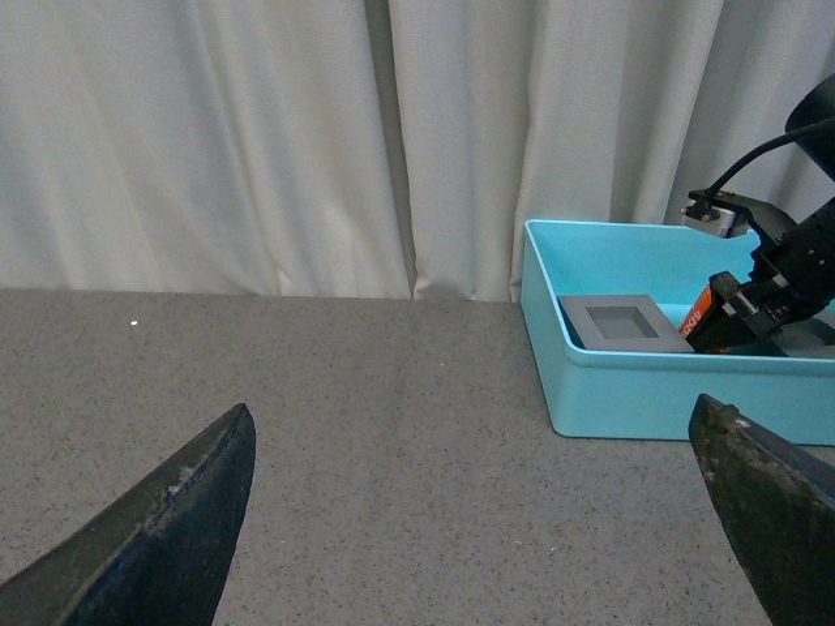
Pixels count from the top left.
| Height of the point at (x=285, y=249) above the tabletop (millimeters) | 63 |
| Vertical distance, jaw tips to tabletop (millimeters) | 259 |
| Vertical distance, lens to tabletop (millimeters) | 333 |
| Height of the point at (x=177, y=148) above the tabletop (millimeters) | 180 |
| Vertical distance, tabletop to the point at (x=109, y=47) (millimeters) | 272 |
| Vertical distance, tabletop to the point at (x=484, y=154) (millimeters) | 176 |
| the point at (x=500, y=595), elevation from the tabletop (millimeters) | 0 |
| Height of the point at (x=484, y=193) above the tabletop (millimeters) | 132 |
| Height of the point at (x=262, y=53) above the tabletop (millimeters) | 268 |
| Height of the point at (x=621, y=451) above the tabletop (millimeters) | 0 |
